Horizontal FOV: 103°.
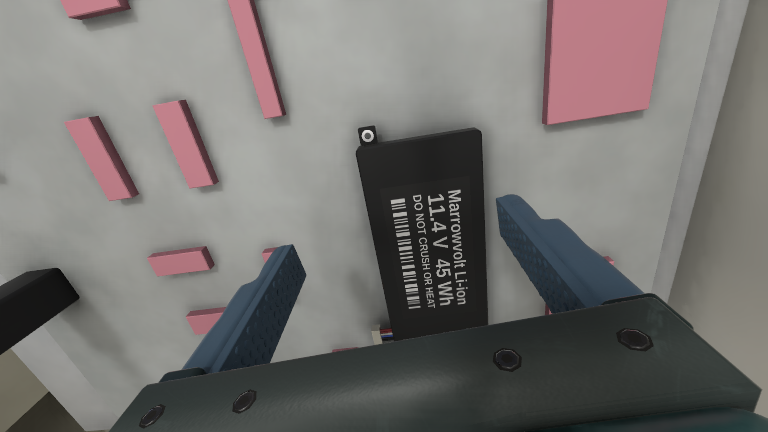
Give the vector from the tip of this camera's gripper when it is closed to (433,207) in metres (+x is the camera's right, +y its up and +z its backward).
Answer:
(0.024, 0.016, -0.033)

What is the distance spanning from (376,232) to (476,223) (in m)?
0.062

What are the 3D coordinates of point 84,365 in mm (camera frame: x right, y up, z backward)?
(-266, -133, -275)

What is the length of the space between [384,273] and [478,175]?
0.285 feet

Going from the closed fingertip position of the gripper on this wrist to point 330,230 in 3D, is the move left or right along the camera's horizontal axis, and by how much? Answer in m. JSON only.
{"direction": "left", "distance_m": 0.042}

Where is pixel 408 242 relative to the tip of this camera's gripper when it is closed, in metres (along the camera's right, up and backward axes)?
(0.010, -0.006, -0.043)

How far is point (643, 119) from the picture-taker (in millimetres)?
176

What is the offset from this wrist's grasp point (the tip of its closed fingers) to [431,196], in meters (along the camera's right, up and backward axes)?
(0.023, 0.023, -0.030)

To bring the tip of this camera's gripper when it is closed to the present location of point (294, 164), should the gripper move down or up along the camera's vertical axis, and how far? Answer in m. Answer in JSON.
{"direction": "up", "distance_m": 0.043}

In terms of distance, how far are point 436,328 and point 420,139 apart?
0.449 ft

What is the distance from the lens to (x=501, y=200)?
13.7 cm

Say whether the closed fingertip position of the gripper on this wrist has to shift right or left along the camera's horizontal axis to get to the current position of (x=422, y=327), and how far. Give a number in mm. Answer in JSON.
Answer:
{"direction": "right", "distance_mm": 23}

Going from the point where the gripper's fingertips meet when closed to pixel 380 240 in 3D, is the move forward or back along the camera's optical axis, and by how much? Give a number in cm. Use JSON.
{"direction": "forward", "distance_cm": 4.3}

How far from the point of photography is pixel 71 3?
0.154 meters

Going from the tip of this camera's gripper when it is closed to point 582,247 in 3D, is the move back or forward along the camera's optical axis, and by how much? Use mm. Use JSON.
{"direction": "back", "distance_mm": 57}

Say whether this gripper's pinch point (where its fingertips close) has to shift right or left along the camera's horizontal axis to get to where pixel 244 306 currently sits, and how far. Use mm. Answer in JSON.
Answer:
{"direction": "left", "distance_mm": 56}

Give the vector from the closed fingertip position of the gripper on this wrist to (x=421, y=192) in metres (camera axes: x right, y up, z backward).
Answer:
(0.017, 0.025, -0.029)

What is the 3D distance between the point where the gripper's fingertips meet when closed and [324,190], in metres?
0.070

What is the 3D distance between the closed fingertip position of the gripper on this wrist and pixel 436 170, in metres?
0.050

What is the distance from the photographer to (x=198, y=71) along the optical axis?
0.172 metres
